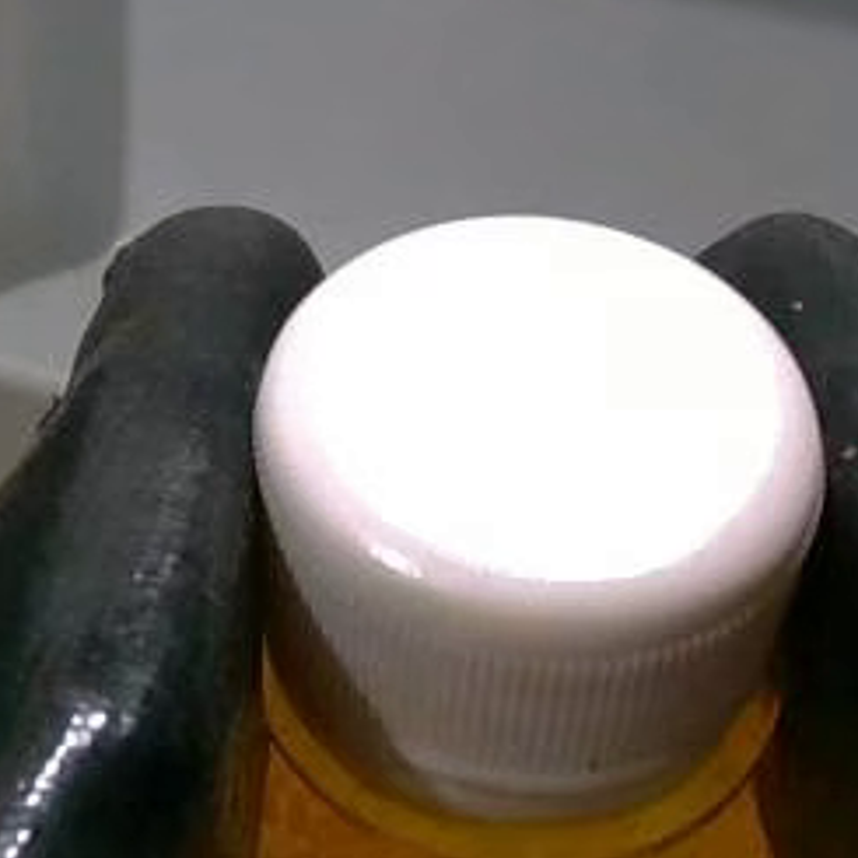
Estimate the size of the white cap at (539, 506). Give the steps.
Real size ≈ 3.0 cm
Opposite edges: (539, 218), (539, 817)
Size in pixels = 817 − 218 = 599 px
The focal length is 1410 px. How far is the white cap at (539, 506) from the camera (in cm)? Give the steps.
Depth = focal length × real size ÷ size in pixels = 1410 × 3.0 ÷ 599 = 7.1 cm
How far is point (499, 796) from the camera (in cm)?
6.8
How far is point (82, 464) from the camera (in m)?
0.066
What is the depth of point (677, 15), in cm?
34.2
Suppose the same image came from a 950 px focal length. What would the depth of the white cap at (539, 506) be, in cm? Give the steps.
Depth = focal length × real size ÷ size in pixels = 950 × 3.0 ÷ 599 = 4.8 cm
